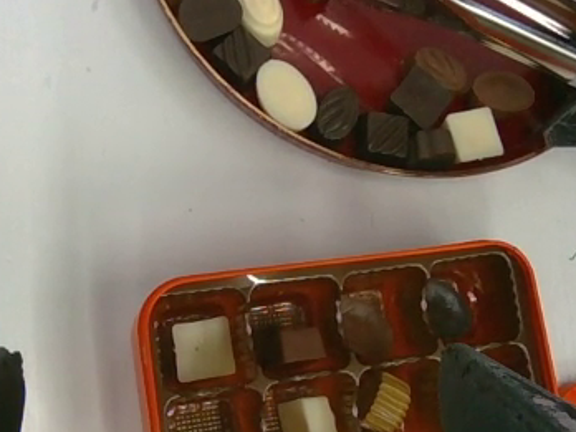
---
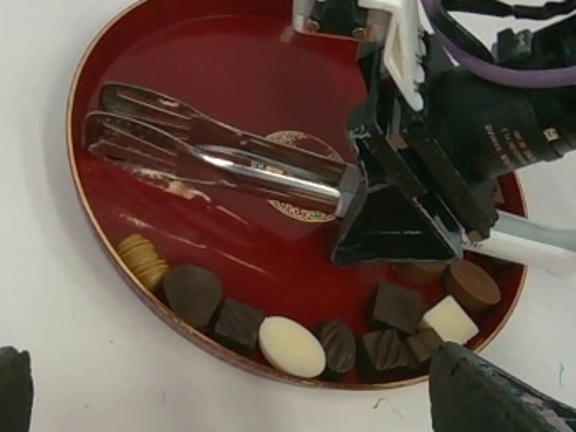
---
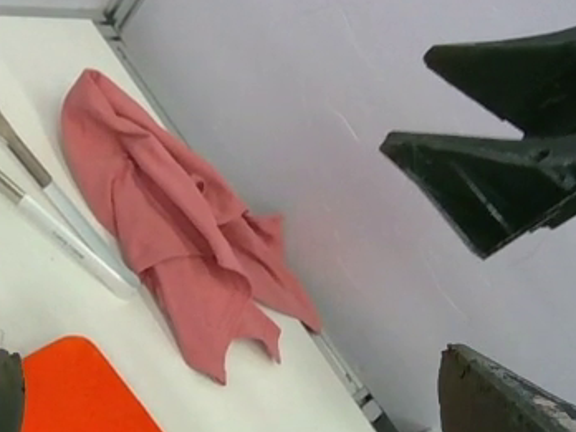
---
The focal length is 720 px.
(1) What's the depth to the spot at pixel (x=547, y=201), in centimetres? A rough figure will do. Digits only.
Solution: 35
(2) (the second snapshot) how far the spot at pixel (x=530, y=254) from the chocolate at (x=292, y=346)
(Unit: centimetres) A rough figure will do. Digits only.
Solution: 15
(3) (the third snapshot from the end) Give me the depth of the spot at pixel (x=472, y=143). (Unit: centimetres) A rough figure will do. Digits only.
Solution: 39
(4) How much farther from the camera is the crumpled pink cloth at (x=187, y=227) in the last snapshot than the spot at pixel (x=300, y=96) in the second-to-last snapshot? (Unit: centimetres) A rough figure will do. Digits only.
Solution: 24
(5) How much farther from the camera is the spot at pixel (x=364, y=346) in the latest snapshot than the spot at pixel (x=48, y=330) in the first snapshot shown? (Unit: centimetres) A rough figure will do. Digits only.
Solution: 61
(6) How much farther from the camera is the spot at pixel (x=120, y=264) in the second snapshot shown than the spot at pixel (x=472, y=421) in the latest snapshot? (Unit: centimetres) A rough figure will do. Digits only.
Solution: 23
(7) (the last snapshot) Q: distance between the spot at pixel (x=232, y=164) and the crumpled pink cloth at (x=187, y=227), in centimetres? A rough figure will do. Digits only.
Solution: 28
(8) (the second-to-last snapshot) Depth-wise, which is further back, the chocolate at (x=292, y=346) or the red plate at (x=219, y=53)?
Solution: red plate
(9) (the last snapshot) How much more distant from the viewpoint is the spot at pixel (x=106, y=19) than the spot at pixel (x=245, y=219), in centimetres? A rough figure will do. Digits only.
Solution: 15
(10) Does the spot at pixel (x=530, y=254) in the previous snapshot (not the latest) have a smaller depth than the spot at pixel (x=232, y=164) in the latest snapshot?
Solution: yes
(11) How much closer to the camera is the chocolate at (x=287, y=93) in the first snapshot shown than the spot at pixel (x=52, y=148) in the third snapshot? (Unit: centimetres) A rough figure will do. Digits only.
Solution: 41
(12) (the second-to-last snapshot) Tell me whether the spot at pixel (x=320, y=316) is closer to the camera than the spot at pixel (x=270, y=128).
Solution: yes
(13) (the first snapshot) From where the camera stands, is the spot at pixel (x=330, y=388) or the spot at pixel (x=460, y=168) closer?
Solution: spot at pixel (x=330, y=388)
